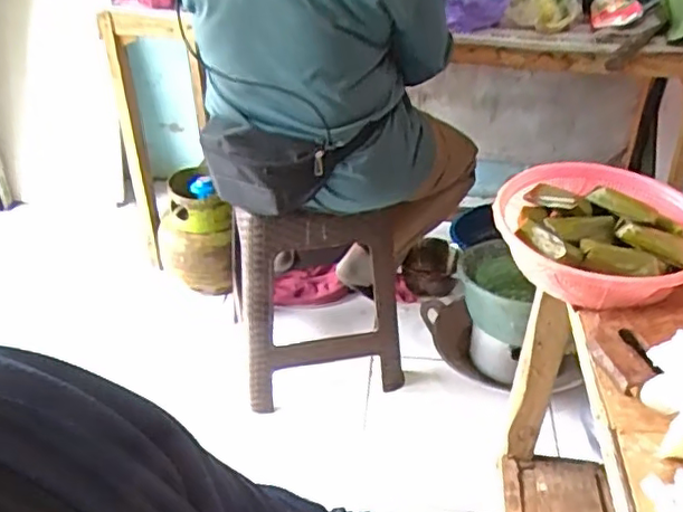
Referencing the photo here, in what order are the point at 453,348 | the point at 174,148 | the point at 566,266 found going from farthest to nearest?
the point at 174,148, the point at 453,348, the point at 566,266

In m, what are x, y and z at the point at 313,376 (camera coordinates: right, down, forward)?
(-0.060, 0.258, 1.441)

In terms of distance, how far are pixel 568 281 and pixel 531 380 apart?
410mm

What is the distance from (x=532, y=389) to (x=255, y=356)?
1.869 feet

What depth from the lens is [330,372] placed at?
1.43m

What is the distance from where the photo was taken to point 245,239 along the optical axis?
130.5cm

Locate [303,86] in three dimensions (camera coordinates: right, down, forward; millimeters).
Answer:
(-62, -276, 1093)

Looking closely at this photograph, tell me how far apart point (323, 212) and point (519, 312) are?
404mm

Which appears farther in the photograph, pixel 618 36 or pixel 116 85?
pixel 116 85

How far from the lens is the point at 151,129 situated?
7.686 ft

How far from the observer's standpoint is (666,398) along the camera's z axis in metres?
0.61

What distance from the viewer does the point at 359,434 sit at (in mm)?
1542

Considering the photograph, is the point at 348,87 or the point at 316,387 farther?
the point at 316,387

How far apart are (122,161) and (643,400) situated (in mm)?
1823

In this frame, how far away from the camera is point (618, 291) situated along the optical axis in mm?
702

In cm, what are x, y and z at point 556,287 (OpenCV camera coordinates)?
(24.2, 3.6, 74.8)

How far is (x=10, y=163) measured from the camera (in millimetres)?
2158

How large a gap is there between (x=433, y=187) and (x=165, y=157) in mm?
1344

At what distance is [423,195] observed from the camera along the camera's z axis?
4.418ft

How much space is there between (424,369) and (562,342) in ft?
1.79

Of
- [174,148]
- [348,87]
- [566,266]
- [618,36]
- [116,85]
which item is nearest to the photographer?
[566,266]

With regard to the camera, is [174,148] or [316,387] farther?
[174,148]

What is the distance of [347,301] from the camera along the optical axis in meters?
1.70
